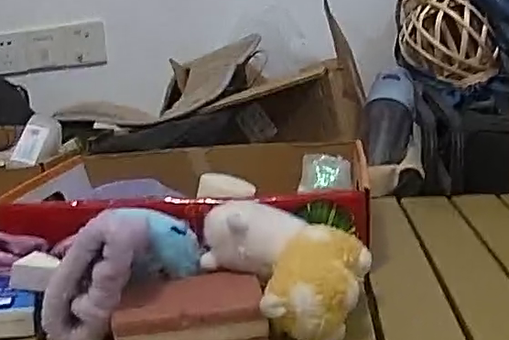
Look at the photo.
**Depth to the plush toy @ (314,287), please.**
40.7 cm

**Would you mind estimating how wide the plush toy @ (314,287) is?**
5.7 cm

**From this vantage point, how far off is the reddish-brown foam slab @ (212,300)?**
43.9 cm

